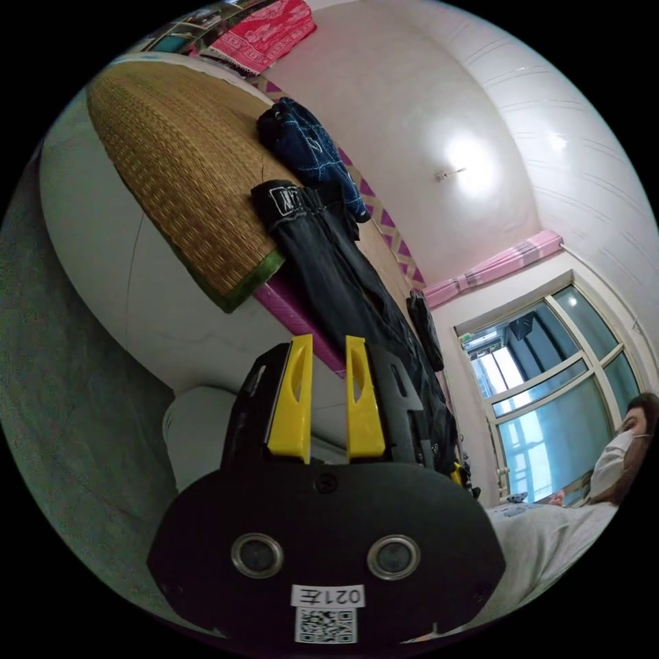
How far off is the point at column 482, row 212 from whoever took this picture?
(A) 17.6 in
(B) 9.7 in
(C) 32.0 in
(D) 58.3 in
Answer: D
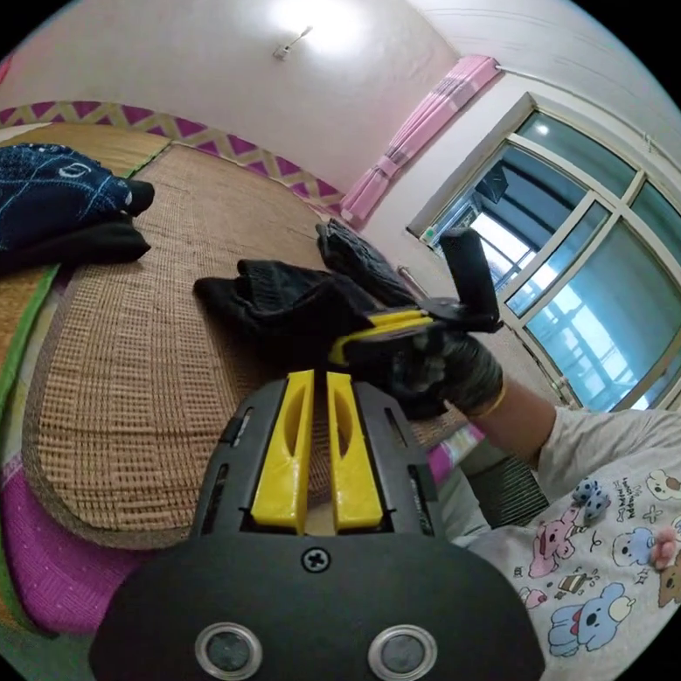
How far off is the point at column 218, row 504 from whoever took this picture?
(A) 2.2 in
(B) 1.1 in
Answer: A
